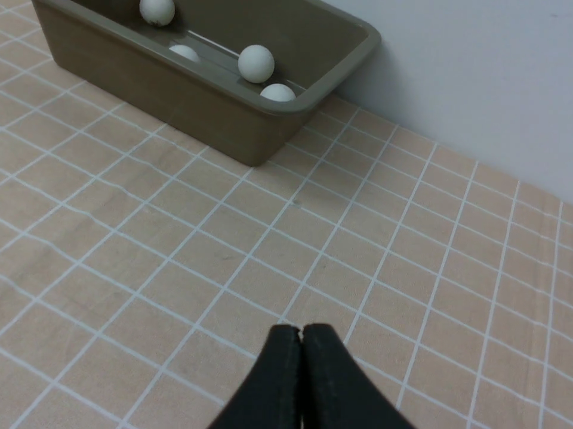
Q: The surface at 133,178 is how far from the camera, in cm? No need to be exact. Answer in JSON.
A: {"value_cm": 46}
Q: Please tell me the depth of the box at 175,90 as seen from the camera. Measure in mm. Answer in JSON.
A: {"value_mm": 473}
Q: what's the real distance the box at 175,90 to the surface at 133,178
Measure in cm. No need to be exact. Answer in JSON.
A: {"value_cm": 9}
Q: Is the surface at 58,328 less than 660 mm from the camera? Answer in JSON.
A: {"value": true}
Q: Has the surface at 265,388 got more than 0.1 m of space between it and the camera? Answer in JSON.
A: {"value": false}
